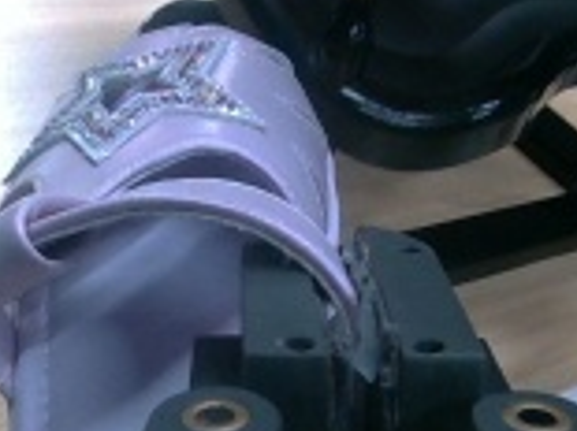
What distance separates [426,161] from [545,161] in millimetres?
223

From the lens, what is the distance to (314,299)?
0.311ft

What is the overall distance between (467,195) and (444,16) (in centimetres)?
14.6

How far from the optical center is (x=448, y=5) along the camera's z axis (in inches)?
11.71

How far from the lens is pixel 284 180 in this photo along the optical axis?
0.432 ft

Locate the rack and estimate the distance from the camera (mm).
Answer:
(496, 31), 299 mm

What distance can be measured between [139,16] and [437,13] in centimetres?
23.2

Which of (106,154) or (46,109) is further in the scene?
(46,109)

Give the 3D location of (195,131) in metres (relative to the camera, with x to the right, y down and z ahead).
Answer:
(-0.015, -0.013, 0.133)

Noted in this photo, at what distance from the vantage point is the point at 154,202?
0.344ft

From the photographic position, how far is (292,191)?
130 millimetres

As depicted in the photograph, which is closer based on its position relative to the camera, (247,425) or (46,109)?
(247,425)

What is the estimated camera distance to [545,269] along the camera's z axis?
387mm

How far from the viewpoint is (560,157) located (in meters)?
0.454

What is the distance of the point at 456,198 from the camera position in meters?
0.414

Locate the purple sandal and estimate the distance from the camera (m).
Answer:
(139, 213), 0.106 m

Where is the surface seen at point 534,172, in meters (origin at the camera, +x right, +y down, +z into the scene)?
(0.136, -0.023, 0.457)

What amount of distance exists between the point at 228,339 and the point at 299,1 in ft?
0.583

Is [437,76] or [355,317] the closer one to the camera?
[355,317]
